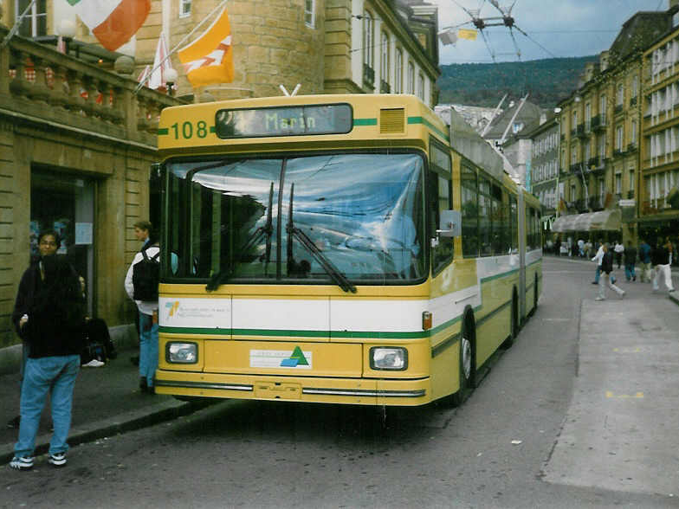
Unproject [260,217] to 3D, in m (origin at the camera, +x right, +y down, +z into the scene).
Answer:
(-0.65, -0.30, 6.70)

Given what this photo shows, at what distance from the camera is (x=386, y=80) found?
3200 cm

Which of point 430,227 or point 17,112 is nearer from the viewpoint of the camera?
point 430,227

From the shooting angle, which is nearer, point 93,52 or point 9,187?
point 9,187

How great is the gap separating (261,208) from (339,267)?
82cm

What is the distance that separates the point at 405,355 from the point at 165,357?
82.3 inches

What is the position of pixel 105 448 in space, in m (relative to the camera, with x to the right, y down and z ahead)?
(-1.98, 1.64, 6.87)

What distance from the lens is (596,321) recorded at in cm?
1746

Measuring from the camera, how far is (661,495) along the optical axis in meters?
5.47

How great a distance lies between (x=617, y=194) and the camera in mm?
63452

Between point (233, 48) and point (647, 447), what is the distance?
53.6 ft

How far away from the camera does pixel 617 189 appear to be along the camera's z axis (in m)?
64.4

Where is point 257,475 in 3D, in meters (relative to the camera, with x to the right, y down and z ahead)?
(-0.60, 1.61, 5.94)

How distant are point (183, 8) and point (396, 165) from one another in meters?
16.3

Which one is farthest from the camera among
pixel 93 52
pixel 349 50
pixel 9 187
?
pixel 349 50

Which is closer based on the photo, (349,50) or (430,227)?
(430,227)

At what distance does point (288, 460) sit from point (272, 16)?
16.6 m

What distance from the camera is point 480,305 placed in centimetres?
944

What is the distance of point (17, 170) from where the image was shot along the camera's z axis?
10.6 m

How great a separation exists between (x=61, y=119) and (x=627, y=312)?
547 inches

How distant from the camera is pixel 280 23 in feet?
69.4

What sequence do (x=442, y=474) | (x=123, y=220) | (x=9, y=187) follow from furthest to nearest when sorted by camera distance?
(x=123, y=220)
(x=9, y=187)
(x=442, y=474)

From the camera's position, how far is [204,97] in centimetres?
1971
